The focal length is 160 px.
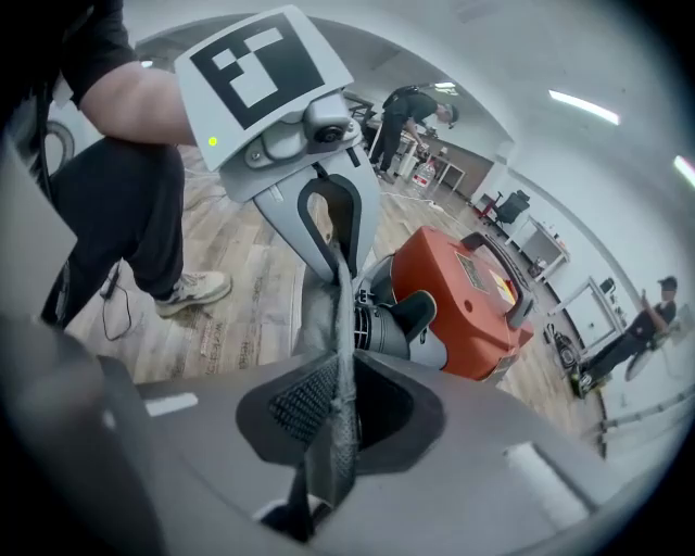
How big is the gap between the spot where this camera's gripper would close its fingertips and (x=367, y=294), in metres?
0.123

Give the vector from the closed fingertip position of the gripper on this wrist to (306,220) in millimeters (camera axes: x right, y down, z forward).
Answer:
(-24, -95, 20)

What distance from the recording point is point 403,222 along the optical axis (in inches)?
48.62

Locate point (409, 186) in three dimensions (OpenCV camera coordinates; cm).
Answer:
(99.1, -133.7, 227.4)

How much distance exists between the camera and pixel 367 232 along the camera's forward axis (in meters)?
0.153

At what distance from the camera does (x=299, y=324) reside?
0.484 meters

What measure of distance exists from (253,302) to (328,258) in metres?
0.445

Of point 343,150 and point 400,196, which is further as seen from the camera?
point 400,196

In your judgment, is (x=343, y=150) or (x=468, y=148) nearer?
(x=343, y=150)

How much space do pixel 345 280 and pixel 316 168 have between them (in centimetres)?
9.7

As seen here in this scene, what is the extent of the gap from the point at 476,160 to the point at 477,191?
0.996m

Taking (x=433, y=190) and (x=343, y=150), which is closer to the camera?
(x=343, y=150)

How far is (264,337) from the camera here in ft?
1.388

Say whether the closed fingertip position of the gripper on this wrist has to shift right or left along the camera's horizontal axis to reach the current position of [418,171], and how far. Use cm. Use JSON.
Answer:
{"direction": "right", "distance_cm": 93.7}

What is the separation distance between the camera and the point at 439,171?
4.333 m

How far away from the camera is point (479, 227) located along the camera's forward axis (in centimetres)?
227.4

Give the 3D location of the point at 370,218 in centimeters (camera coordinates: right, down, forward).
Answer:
(2.3, -5.0, 14.8)

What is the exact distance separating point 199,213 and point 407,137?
10.212 feet

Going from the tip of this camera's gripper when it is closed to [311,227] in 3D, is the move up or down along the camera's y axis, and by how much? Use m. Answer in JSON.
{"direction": "up", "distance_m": 0.090}

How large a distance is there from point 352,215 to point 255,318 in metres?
0.450

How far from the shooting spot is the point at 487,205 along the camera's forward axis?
3099mm

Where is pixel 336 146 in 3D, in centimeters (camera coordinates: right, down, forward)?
(-0.7, -9.5, 10.5)

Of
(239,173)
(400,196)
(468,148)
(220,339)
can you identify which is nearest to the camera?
(239,173)

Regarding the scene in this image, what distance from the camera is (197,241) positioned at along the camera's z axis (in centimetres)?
54.2

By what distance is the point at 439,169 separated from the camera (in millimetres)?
4325

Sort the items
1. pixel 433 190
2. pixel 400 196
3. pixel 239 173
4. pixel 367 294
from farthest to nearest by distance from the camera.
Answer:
pixel 433 190
pixel 400 196
pixel 367 294
pixel 239 173

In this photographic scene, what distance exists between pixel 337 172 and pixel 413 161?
3.446 m
